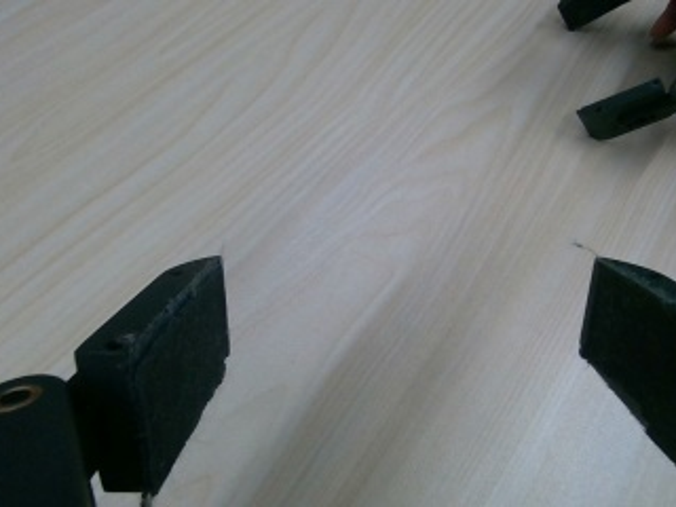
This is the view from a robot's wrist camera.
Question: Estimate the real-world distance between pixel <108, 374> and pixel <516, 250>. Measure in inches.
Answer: 7.7 inches

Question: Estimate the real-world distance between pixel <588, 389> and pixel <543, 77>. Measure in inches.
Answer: 7.4 inches

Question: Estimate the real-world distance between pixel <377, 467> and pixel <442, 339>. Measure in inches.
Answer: 2.3 inches

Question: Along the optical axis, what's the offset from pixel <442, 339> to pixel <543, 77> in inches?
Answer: 2.9 inches

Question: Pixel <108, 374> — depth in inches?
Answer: 2.5 inches

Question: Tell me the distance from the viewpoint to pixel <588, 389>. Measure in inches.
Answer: 7.4 inches

